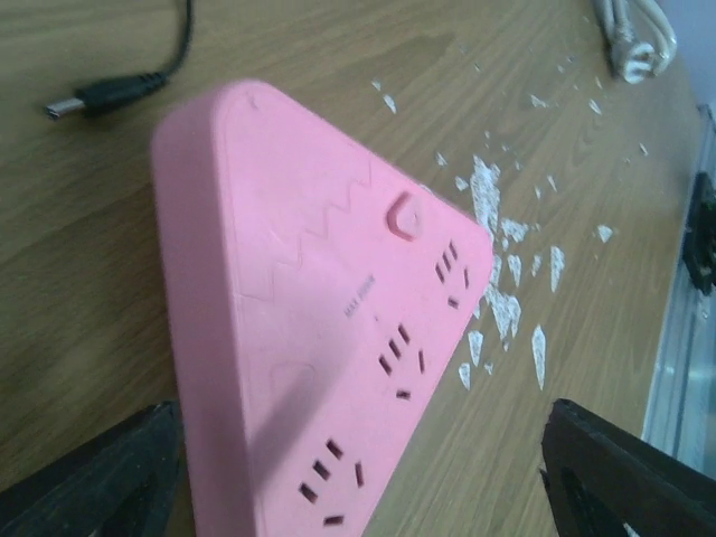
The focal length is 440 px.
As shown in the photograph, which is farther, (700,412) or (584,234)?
(700,412)

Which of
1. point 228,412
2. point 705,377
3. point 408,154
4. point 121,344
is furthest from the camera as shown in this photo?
point 705,377

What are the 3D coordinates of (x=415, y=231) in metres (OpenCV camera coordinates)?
(0.019, -0.013, 0.140)

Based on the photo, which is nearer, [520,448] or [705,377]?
[520,448]

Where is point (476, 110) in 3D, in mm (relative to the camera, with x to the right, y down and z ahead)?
(70, -95, 254)

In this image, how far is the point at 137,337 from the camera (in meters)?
0.122

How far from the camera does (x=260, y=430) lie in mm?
99

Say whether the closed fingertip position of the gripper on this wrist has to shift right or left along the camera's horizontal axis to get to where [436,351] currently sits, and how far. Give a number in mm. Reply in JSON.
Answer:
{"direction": "right", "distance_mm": 27}

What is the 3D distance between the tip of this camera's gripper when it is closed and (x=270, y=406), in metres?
0.022

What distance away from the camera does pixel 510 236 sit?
0.258 metres

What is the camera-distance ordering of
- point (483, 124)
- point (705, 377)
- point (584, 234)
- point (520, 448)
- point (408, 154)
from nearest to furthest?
point (408, 154), point (520, 448), point (483, 124), point (584, 234), point (705, 377)

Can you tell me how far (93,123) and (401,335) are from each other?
109mm

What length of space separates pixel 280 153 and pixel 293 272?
0.092 ft

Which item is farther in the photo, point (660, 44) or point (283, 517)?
point (660, 44)

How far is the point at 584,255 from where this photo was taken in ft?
1.054

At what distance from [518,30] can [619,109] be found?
18.6cm

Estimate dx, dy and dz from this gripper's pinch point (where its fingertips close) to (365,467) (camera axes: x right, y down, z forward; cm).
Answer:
(0.2, 2.1, 2.9)

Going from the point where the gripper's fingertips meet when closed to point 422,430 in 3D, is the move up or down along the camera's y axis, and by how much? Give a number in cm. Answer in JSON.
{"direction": "down", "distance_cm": 3.3}

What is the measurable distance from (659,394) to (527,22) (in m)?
0.330

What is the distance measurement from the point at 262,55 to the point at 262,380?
0.124 meters

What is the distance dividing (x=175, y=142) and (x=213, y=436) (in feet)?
0.223

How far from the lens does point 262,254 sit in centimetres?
9.9

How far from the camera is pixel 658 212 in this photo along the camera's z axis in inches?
18.16

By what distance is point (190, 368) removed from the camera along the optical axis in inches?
4.09

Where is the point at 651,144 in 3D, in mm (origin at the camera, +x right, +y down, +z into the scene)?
(329, -143, 483)

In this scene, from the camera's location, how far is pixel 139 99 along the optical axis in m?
0.129

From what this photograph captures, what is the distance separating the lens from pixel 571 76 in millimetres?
358
